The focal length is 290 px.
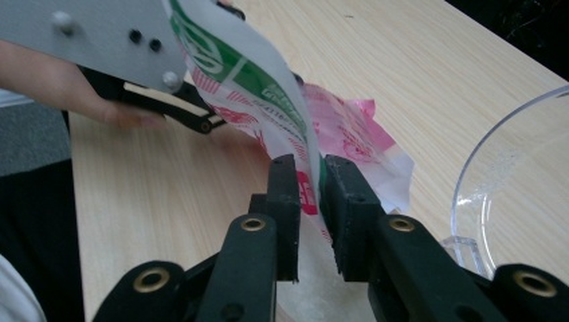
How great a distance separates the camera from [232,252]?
62 mm

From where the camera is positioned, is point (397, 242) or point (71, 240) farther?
point (71, 240)

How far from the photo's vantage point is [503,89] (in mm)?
370

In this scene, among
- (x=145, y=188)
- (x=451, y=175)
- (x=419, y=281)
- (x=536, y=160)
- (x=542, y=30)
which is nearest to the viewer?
(x=419, y=281)

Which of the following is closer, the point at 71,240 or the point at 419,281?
the point at 419,281

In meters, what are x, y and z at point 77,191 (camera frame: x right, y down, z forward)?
(-0.158, 0.023, 0.222)

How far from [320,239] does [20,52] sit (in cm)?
21.6

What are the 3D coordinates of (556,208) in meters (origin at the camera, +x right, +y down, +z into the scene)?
(0.250, 0.043, 0.264)

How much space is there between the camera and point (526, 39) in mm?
1509

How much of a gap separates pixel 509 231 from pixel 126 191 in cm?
31.6

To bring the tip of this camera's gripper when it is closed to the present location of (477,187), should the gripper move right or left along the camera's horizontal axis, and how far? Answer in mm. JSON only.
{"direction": "right", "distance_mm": 70}

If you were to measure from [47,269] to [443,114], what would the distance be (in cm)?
43.4

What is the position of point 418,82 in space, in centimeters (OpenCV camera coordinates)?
(16.6, -9.8, 35.6)

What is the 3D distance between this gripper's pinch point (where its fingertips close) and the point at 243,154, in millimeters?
155

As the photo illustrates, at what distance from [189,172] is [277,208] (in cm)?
18.4

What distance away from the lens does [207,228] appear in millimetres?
216

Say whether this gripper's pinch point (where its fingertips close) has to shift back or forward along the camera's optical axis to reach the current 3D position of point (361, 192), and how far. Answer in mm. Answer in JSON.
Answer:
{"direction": "back", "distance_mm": 30}

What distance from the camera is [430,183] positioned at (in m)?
0.266

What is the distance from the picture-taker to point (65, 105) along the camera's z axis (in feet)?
0.553

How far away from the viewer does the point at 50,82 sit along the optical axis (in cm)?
16.0

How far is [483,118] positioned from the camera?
1.082 ft

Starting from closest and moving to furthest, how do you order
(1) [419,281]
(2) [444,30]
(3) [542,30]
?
(1) [419,281] < (2) [444,30] < (3) [542,30]

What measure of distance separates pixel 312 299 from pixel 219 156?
13.8 centimetres

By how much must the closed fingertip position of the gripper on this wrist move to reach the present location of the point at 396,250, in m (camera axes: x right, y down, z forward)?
(0.015, 0.011, -0.050)

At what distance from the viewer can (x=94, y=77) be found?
0.143 metres

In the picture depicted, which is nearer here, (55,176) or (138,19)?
(138,19)

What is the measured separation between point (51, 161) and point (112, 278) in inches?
40.17
